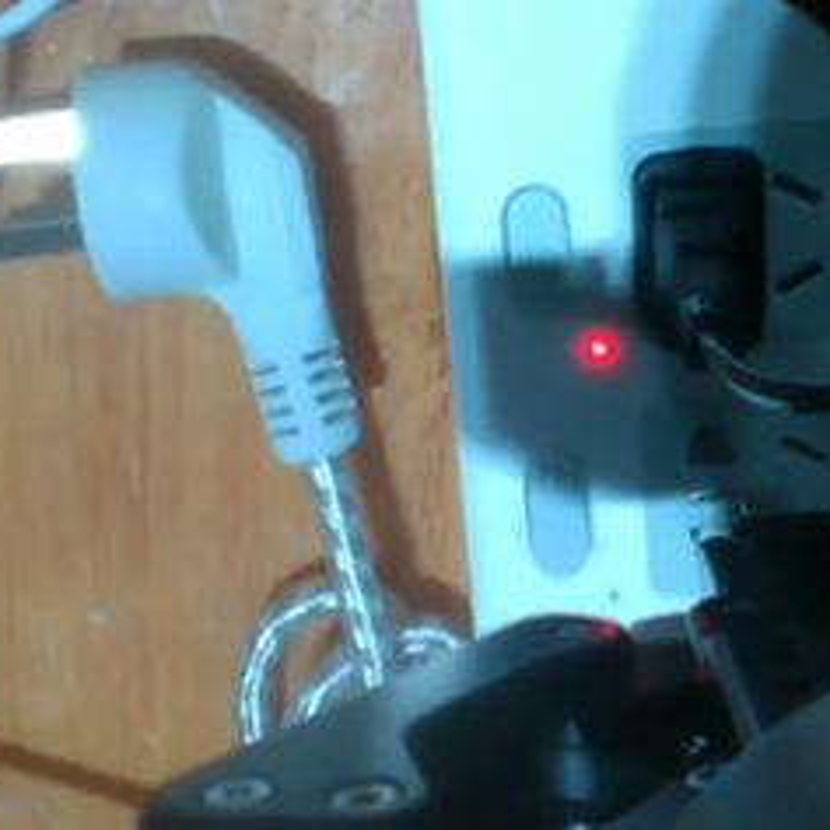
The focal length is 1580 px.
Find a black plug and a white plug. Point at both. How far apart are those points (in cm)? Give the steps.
Black plug: at (698, 187), depth ≈ 22.5 cm
White plug: at (194, 169), depth ≈ 23.2 cm
Gap in the image plane ≈ 7.3 cm
Depth gap = 23.2 − 22.5 = 0.7 cm
Total distance = √(gap in the image plane² + depth gap²) = √(7.3² + 0.7²) = 7.3 cm
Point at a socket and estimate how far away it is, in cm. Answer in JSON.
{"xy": [614, 54], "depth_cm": 22.6}
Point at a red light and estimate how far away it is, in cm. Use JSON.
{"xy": [597, 344], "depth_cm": 23.8}
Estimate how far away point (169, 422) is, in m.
0.28
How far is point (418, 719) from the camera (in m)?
0.12
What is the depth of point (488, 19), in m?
0.23
